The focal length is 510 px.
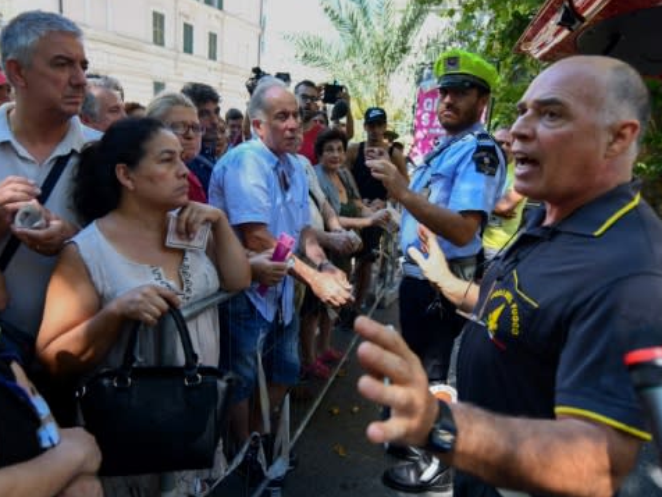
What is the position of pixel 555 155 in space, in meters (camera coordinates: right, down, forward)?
(0.67, -0.28, 1.53)

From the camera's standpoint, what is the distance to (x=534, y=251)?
1555 millimetres

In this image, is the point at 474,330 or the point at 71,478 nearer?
the point at 71,478

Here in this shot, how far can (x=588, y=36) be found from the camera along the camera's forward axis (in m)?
2.45

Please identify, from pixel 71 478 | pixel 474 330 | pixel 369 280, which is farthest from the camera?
pixel 369 280

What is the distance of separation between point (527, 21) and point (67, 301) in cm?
607

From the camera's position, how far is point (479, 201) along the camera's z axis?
8.75 feet

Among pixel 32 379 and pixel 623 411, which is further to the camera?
pixel 32 379

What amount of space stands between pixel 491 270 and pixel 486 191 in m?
0.99

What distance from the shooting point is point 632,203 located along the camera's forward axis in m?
1.42

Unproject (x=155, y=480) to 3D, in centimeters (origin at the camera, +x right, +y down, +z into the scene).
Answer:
(-68, 89, 197)

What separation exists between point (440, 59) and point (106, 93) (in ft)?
7.62

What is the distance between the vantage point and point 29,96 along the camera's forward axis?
220 centimetres

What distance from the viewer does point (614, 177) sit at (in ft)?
4.99

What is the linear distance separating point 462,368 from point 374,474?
184 cm

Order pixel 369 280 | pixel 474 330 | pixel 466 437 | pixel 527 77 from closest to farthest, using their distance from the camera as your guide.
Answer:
pixel 466 437, pixel 474 330, pixel 369 280, pixel 527 77

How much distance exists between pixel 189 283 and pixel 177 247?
0.16 metres

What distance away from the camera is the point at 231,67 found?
32.3 metres

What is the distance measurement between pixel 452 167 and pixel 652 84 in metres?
4.01

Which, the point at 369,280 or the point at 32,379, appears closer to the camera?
the point at 32,379

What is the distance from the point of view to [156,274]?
2.02 m

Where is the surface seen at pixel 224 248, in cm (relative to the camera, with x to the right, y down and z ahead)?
(-48, 0, 229)

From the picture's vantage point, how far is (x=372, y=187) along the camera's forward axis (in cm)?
612
